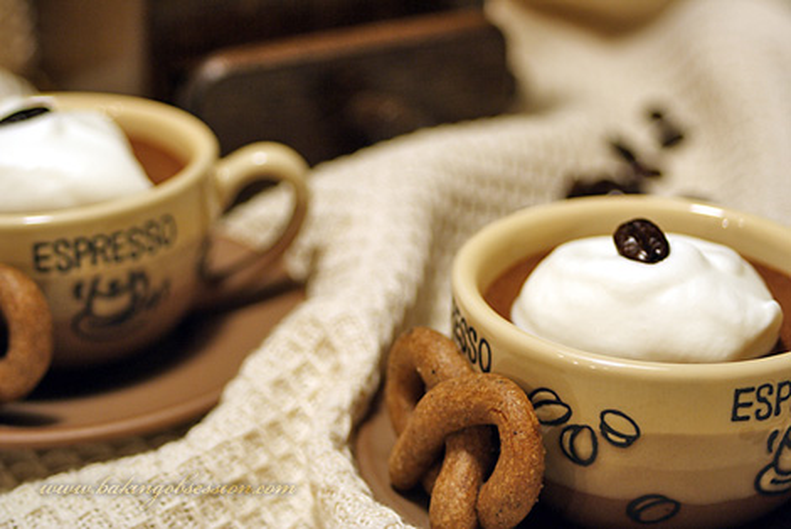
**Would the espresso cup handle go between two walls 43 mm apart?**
yes

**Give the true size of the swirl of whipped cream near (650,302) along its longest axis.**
about 45 mm

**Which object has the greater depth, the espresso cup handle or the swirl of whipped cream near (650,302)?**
the espresso cup handle

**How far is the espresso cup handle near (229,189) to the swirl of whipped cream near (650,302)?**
about 110 mm

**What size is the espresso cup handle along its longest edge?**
about 38 mm

